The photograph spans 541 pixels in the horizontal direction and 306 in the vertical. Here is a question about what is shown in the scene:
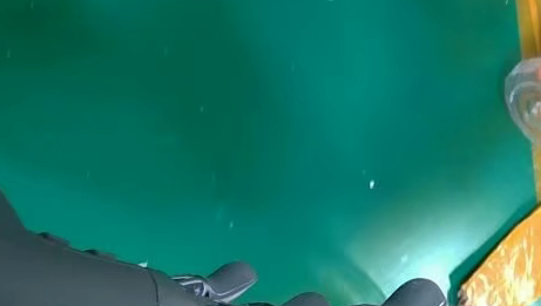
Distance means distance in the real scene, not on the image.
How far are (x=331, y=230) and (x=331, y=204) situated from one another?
0.057 ft

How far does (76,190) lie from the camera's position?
0.20 metres

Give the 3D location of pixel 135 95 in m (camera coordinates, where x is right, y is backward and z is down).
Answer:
(-0.050, -0.194, -0.021)

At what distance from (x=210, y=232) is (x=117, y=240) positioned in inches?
1.66

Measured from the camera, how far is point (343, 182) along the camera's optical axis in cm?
26.7

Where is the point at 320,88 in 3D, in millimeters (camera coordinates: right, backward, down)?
(24, -234, -30)

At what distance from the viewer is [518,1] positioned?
10.77 inches

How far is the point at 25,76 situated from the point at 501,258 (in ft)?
1.15

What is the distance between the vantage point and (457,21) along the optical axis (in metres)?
0.26

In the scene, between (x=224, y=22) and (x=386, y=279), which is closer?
(x=224, y=22)

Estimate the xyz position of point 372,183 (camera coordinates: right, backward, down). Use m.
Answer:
(0.057, -0.278, 0.017)

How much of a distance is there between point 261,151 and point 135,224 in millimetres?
63

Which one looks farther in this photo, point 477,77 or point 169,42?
point 477,77

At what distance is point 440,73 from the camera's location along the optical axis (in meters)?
0.27

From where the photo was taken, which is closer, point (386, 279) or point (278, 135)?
point (278, 135)

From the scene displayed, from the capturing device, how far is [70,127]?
188 mm

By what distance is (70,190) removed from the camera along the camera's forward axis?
0.20m

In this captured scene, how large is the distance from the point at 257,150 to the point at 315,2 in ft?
0.23

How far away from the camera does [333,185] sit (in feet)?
0.87

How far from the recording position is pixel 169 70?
19.7 cm

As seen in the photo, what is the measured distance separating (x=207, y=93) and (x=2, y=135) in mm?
73
